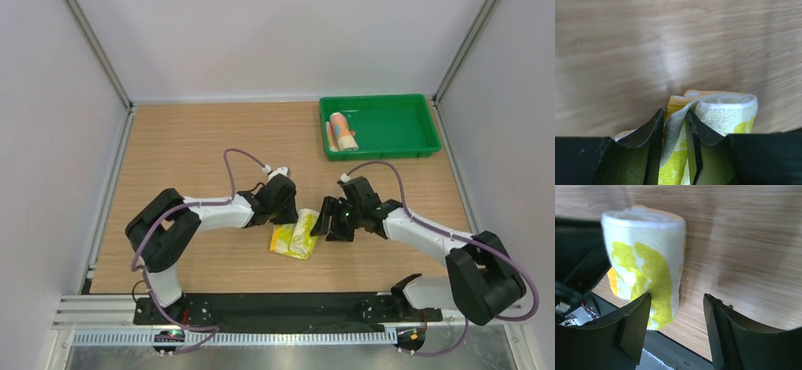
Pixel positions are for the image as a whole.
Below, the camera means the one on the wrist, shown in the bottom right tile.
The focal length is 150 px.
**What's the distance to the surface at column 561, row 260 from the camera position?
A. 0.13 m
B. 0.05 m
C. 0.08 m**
A

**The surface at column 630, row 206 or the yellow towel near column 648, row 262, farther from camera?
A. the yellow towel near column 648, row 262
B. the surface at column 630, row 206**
B

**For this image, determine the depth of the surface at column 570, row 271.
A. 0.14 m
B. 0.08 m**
A

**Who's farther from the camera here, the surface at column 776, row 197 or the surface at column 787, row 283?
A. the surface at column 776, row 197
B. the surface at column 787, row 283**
B

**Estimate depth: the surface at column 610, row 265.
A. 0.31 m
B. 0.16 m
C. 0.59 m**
B

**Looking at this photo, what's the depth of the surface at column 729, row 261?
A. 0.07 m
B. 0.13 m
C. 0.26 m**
B

